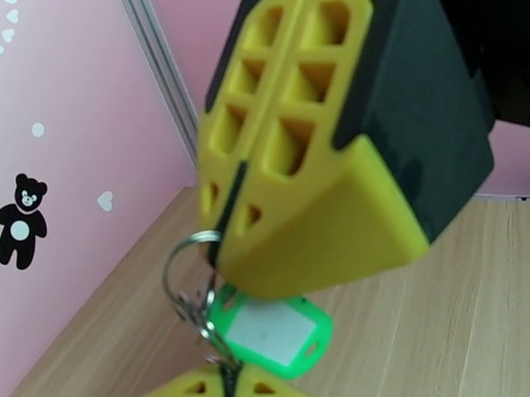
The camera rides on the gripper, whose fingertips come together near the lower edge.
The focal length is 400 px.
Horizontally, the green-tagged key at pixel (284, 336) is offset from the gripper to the right.
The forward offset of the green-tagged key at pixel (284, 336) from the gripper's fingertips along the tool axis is 0.7 centimetres.
